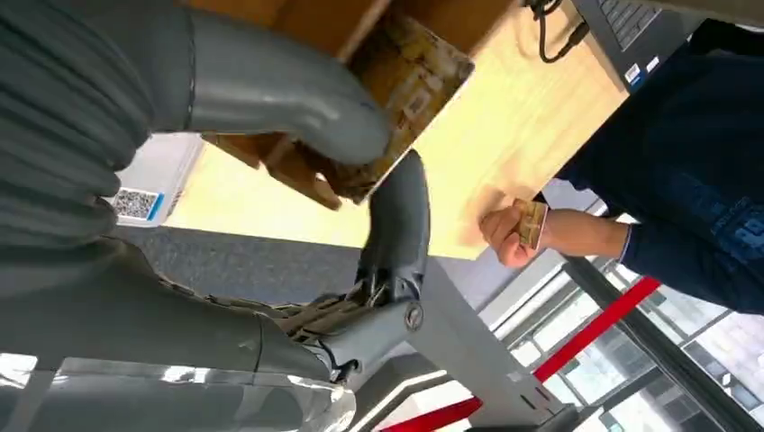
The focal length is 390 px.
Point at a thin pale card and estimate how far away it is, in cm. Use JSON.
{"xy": [534, 209], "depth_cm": 48.5}
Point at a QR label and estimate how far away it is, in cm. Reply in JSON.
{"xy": [133, 202], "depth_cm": 22.4}
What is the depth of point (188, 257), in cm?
136.6
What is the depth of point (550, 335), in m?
3.70
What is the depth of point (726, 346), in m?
3.03
